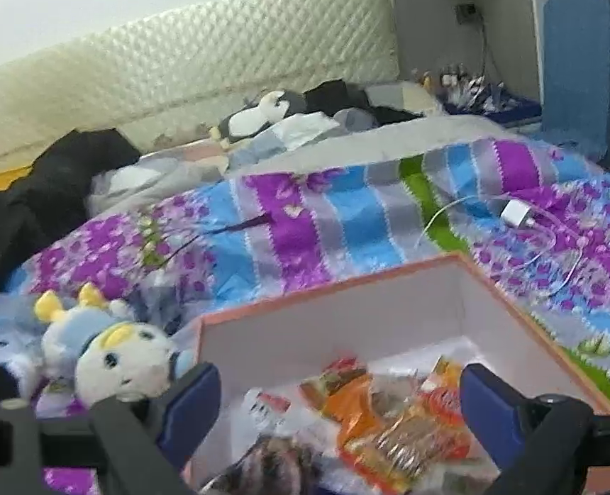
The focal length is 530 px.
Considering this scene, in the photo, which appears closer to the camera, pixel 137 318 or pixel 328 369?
pixel 328 369

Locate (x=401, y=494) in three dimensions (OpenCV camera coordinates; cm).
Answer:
(7.4, 19.6, 38.0)

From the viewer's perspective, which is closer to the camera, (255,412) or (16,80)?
(255,412)

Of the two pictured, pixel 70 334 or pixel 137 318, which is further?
pixel 137 318

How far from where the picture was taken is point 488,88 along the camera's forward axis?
204.2cm

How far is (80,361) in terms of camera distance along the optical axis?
1.933 feet

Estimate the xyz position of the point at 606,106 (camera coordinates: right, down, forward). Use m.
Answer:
(0.999, -0.477, 1.507)

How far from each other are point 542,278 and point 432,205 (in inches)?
10.15

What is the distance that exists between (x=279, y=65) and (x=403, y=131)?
0.937 m

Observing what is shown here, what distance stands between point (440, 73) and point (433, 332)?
1826mm

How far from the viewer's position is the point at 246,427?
1.488ft

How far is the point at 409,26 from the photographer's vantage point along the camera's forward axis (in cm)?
207.7

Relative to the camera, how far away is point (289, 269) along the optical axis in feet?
2.810

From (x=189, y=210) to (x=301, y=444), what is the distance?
0.583 metres

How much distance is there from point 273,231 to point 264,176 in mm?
115

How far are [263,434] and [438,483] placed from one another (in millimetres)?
153

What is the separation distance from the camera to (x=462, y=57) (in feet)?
7.065

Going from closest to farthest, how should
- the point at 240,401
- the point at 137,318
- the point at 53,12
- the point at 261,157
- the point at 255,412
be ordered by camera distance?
the point at 255,412 → the point at 240,401 → the point at 137,318 → the point at 261,157 → the point at 53,12

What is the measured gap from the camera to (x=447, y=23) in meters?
2.095

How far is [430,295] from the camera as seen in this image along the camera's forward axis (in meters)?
0.602

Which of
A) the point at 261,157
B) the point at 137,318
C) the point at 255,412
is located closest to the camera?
the point at 255,412

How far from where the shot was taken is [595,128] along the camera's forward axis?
5.189 ft

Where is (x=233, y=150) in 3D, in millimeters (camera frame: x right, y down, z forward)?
(-215, -289, 1551)
